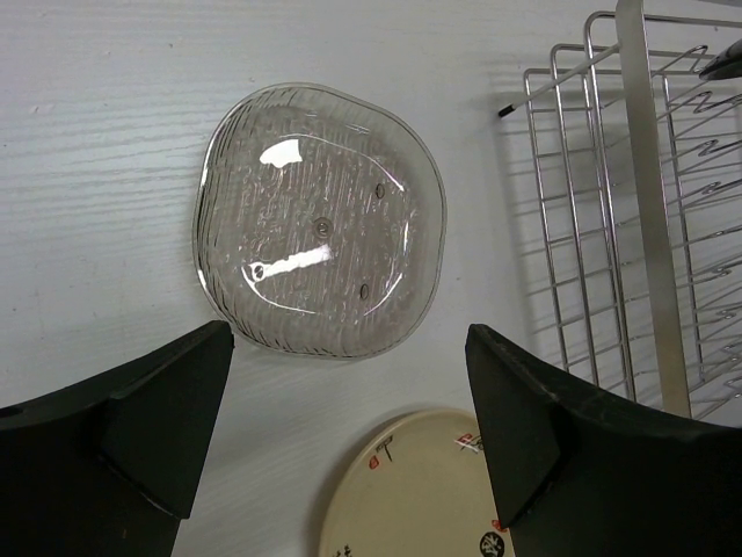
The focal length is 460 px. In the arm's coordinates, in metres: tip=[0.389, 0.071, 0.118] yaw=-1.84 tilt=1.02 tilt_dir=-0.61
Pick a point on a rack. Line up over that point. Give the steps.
Rack: pixel (638, 139)
Going straight down, the gripper lands at: (261, 322)
Offset right in the picture ≈ 0.174 m
Offset up in the picture ≈ 0.097 m
Picture right, in the arm's axes = (cos(yaw), sin(yaw)) = (cos(-1.84), sin(-1.84)) = (-0.266, -0.964)
Picture up, in the arm's axes = (-sin(yaw), cos(yaw)) = (0.964, -0.266)
Move = offset right · picture right + offset up · picture up = 0.174 · (-0.266, -0.964) + 0.097 · (0.964, -0.266) = (0.047, -0.194) m
Target = tip + move = (0.389, 0.071) + (0.047, -0.194) = (0.436, -0.123) m
Distance to move = √(0.047² + (-0.194)²) = 0.200 m
Lined up to begin with (within 0.02 m)? 0.200 ≥ 0.02, so no
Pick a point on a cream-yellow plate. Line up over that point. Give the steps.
Cream-yellow plate: pixel (413, 498)
Going straight down, the gripper lands at: (261, 322)
Offset right in the picture ≈ 0.102 m
Offset up in the picture ≈ -0.114 m
Picture right, in the arm's axes = (cos(yaw), sin(yaw)) = (cos(-1.84), sin(-1.84)) = (-0.266, -0.964)
Picture up, in the arm's axes = (-sin(yaw), cos(yaw)) = (0.964, -0.266)
Move = offset right · picture right + offset up · picture up = 0.102 · (-0.266, -0.964) + (-0.114) · (0.964, -0.266) = (-0.137, -0.068) m
Target = tip + move = (0.389, 0.071) + (-0.137, -0.068) = (0.252, 0.003) m
Distance to move = √((-0.137)² + (-0.068)²) = 0.153 m
Lined up to begin with (within 0.02 m)? 0.153 ≥ 0.02, so no
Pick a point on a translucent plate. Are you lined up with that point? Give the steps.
Translucent plate: pixel (320, 221)
Going straight down, the gripper lands at: (261, 322)
Offset right in the picture ≈ 0.036 m
Offset up in the picture ≈ 0.057 m
Picture right, in the arm's axes = (cos(yaw), sin(yaw)) = (cos(-1.84), sin(-1.84)) = (-0.266, -0.964)
Picture up, in the arm's axes = (-sin(yaw), cos(yaw)) = (0.964, -0.266)
Move = offset right · picture right + offset up · picture up = 0.036 · (-0.266, -0.964) + 0.057 · (0.964, -0.266) = (0.045, -0.050) m
Target = tip + move = (0.389, 0.071) + (0.045, -0.050) = (0.434, 0.021) m
Distance to move = √(0.045² + (-0.050)²) = 0.067 m
Lined up (within 0.02 m)? 0.067 ≥ 0.02, so no
